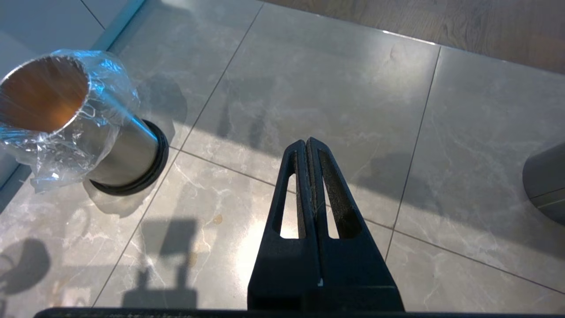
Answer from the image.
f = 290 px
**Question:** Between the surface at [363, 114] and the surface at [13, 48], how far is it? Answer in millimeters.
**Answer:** roughly 867 mm

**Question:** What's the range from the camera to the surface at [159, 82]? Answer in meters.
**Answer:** roughly 0.869 m

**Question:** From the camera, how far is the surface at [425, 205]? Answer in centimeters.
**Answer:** roughly 68.7 cm

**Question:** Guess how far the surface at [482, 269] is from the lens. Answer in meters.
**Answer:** roughly 0.631 m

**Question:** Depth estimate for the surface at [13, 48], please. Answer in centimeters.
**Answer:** roughly 63.8 cm

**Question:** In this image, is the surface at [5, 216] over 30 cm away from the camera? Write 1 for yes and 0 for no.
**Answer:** 1

